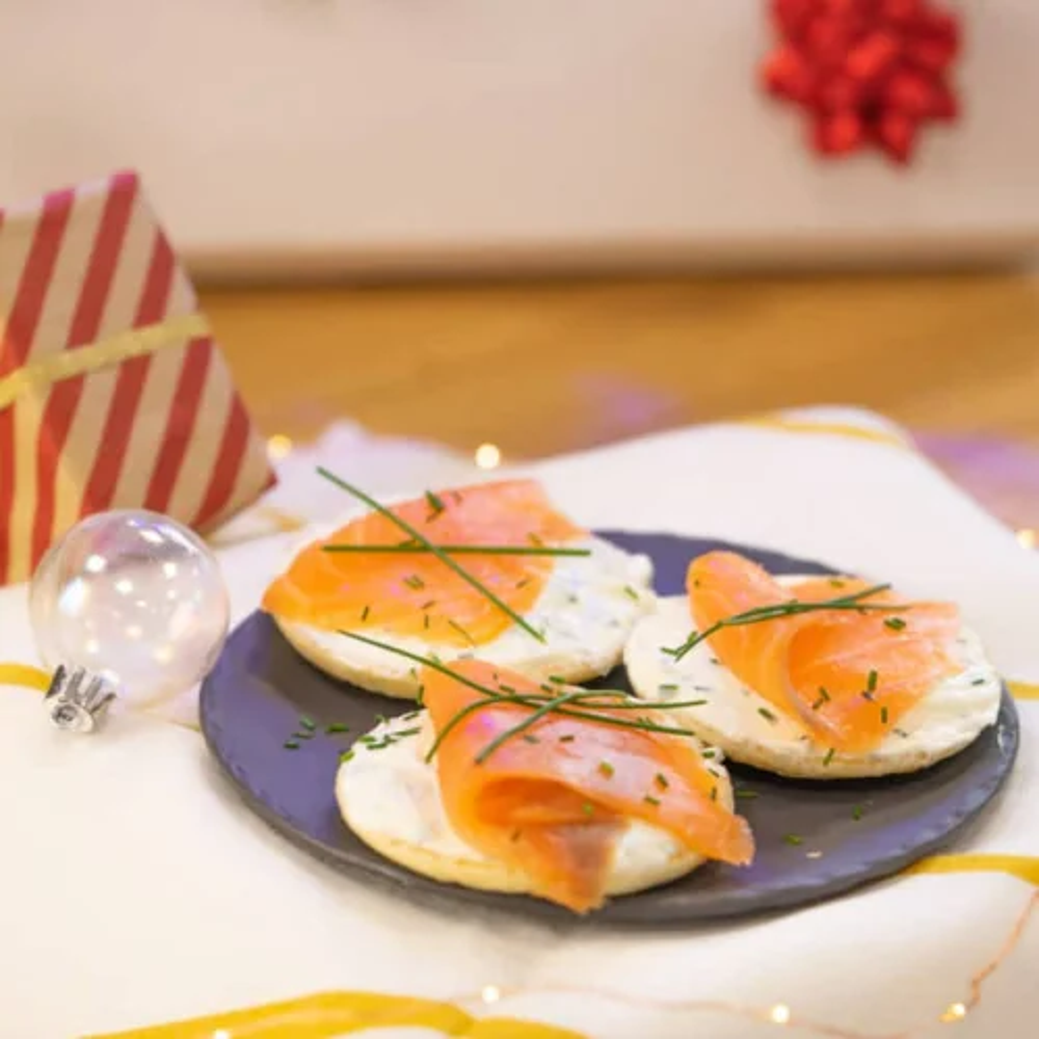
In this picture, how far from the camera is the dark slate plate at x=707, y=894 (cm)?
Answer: 60.9
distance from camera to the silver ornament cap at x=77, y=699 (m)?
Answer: 0.690
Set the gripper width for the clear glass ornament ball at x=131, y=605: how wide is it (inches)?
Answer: 2.0
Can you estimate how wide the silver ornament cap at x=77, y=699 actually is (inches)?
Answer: 0.6
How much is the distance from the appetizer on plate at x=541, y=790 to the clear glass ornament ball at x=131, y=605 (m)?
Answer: 0.141
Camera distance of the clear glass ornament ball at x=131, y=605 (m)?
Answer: 0.698
